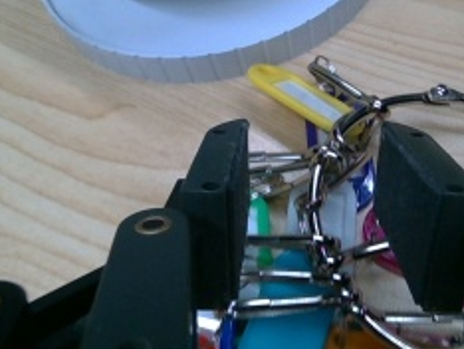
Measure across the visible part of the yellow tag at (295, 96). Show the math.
Physical span ≈ 1.2 cm
Edge pixels: (288, 108), (305, 81)
Span in pixels = √((305 − 288)² + (108 − 81)²) = 32 px
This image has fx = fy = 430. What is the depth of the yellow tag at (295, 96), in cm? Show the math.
Distance = focal length × physical span ÷ span in pixels = 430 × 1.2 ÷ 32 = 16.1 cm
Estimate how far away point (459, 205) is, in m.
0.072
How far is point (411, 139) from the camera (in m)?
0.093
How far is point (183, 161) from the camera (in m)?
0.159
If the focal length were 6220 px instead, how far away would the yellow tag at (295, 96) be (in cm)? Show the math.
Distance = focal length × physical span ÷ span in pixels = 6220 × 1.2 ÷ 32 = 233.2 cm
